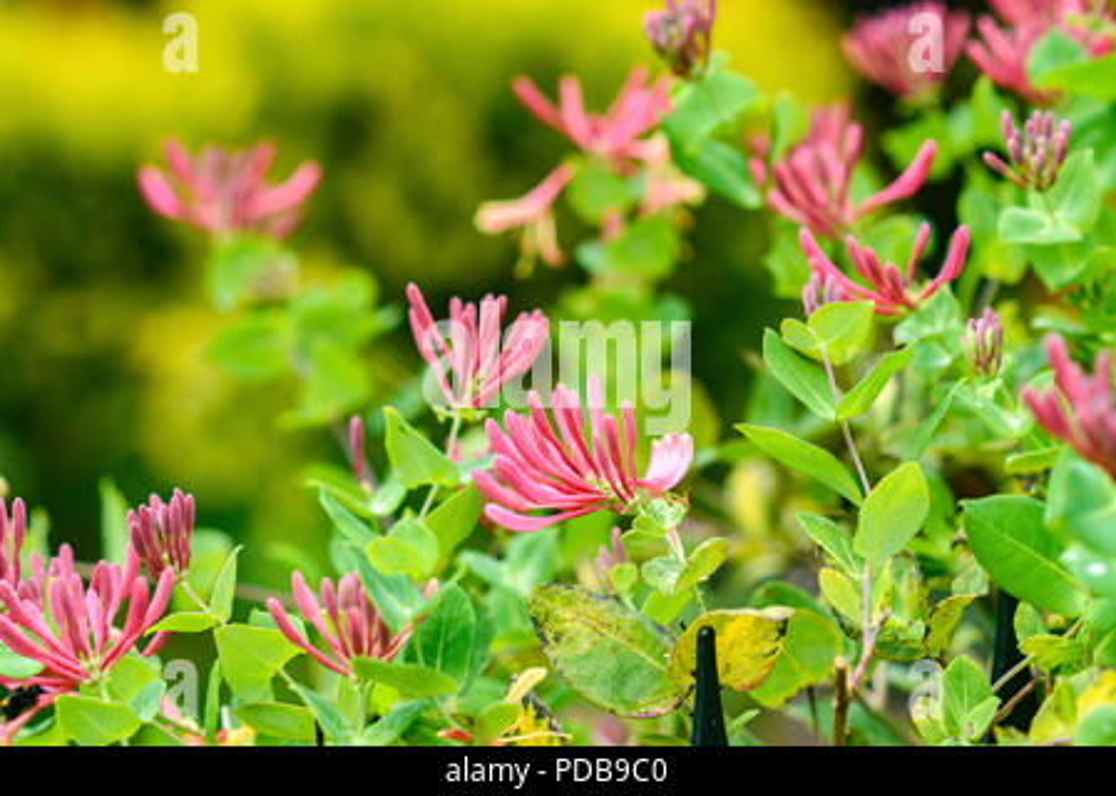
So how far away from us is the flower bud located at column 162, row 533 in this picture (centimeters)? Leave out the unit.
70

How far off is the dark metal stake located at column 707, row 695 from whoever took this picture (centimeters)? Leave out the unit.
66

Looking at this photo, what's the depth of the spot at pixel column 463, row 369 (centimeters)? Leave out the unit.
74

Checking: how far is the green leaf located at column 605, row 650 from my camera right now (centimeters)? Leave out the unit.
69

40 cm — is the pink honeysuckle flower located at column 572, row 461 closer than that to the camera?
No

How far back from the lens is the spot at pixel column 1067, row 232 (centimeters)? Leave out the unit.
79

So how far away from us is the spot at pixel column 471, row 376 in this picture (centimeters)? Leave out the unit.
74

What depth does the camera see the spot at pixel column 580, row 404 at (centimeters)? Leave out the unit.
68

